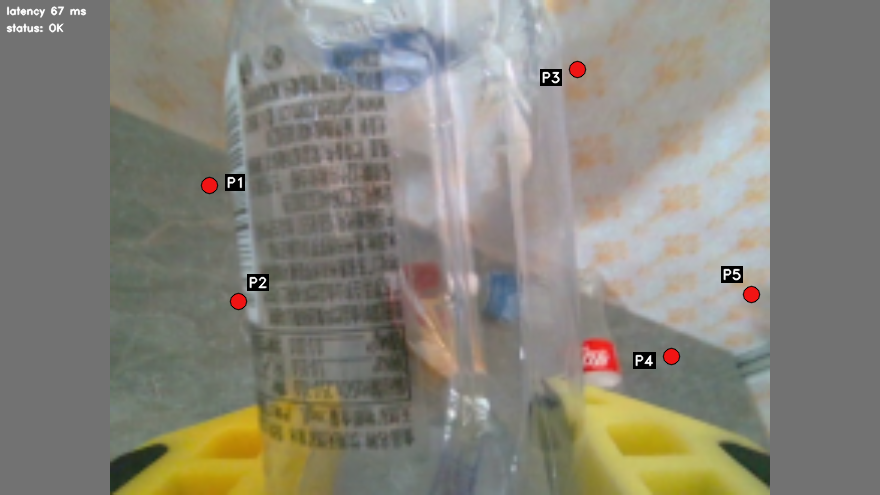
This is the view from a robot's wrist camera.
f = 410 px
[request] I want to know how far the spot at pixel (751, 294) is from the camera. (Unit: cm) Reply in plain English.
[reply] It's about 65.0 cm away.
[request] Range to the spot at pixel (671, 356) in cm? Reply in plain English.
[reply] Looks like 69.0 cm.
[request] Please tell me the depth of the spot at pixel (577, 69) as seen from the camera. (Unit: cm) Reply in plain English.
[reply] Somewhere near 41.9 cm.
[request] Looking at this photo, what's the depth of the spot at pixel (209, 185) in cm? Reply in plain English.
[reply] Somewhere near 49.3 cm.
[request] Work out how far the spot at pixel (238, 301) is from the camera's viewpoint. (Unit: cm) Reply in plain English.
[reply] Roughly 42.9 cm from the viewpoint.
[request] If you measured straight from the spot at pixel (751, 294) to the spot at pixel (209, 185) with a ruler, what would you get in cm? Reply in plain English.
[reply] Close to 81.9 cm.
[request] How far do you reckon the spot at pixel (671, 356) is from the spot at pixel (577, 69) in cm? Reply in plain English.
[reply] Best guess: 52.6 cm.
